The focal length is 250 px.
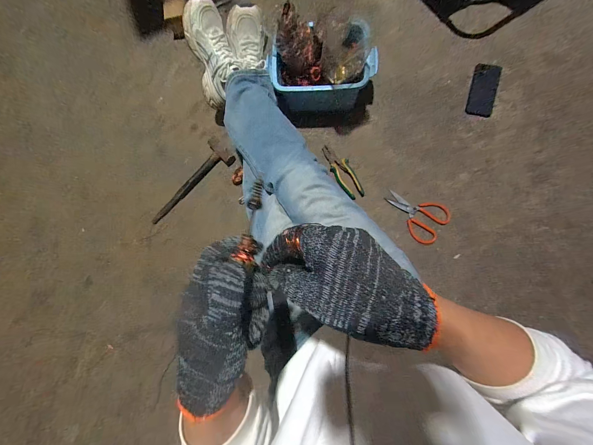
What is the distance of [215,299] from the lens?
0.194m

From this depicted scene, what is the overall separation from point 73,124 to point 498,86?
137.9 cm

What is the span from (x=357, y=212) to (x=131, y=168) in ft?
2.626

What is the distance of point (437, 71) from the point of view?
0.760m

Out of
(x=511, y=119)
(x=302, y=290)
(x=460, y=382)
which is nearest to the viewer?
(x=302, y=290)

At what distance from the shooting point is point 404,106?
784 mm

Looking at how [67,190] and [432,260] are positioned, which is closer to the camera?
[432,260]

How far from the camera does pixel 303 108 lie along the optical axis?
78.3 cm

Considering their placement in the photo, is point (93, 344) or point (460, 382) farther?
point (93, 344)

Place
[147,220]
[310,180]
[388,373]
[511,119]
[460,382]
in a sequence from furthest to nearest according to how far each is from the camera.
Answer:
[147,220], [511,119], [310,180], [388,373], [460,382]

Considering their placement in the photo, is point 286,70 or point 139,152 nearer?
point 286,70

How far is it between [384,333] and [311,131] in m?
0.739

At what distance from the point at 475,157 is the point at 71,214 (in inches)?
52.05

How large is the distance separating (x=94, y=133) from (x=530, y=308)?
1423mm

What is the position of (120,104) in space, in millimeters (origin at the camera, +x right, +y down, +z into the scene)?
(-625, -419, 885)

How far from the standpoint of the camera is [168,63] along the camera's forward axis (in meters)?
0.894

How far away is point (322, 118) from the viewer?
2.602 feet

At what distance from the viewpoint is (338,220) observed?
19.46 inches

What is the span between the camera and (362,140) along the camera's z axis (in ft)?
2.597

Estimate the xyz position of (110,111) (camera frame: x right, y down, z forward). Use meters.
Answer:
(-0.655, -0.392, 0.880)

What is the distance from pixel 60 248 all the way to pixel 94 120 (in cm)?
47.6

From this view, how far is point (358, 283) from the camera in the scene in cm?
17.5

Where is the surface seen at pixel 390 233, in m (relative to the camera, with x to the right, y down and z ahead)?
(0.294, 0.036, 0.780)
